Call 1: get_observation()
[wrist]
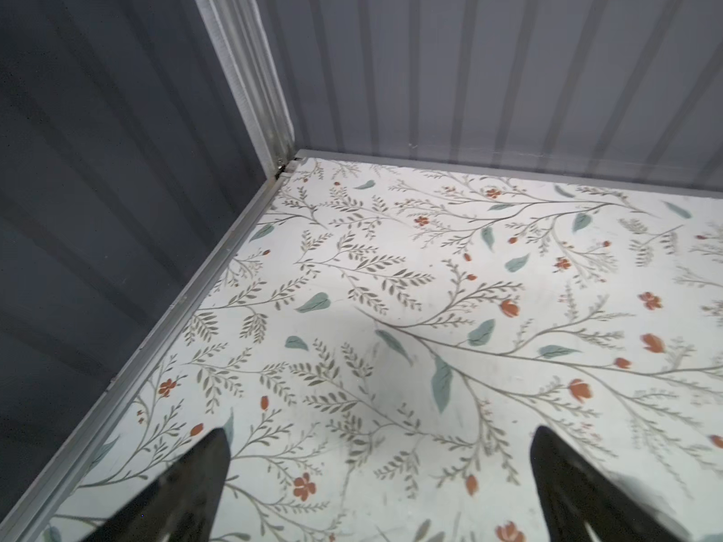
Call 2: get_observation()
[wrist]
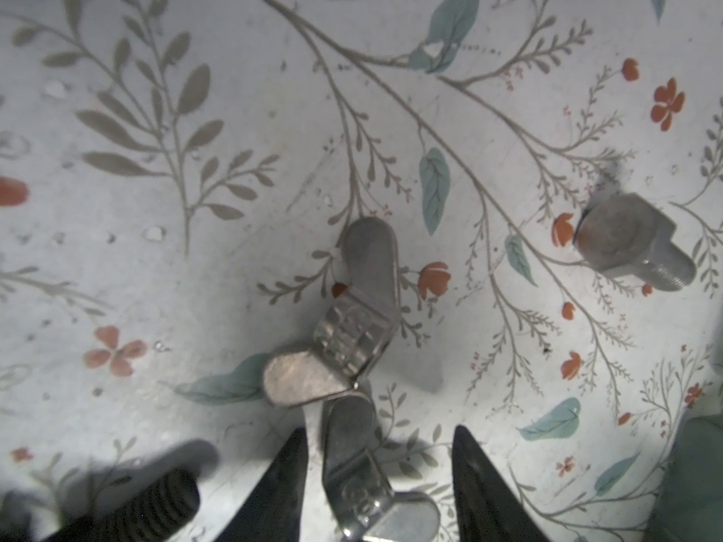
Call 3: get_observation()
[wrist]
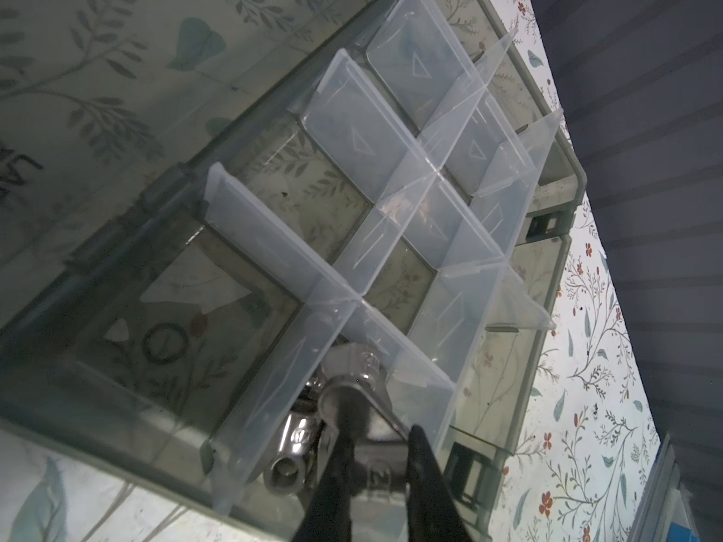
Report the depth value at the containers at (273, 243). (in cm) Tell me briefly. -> 11.5 cm.
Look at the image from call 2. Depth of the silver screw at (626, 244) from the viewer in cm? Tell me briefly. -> Looks like 9.2 cm.
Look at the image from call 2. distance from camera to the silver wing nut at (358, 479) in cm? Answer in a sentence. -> Its depth is about 9.1 cm.
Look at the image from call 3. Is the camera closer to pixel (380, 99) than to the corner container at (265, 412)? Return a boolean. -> false
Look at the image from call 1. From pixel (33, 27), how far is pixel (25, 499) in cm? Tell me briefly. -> Around 32.4 cm, point to point.
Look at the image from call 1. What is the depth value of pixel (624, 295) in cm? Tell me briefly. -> Close to 25.0 cm.
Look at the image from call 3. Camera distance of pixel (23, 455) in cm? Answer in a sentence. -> Its depth is about 11.0 cm.
